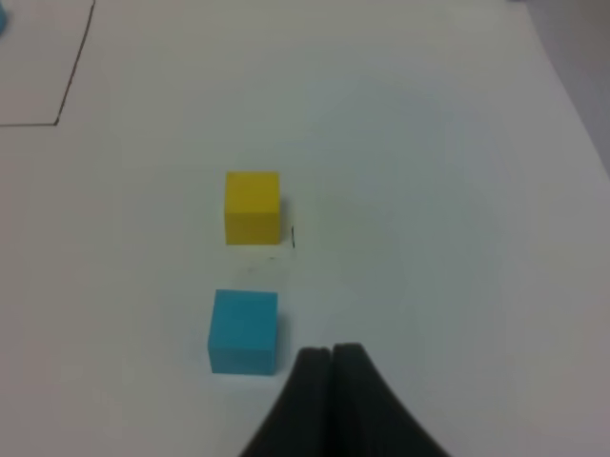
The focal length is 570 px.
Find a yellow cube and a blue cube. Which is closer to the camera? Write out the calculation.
Yellow cube: pixel (253, 190), depth ≈ 41.9 cm
Blue cube: pixel (242, 338), depth ≈ 34.8 cm
Depths: 34.8 < 41.9
Closer to the camera: blue cube
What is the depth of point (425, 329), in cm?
39.9
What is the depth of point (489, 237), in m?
0.452
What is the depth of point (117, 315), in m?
0.395
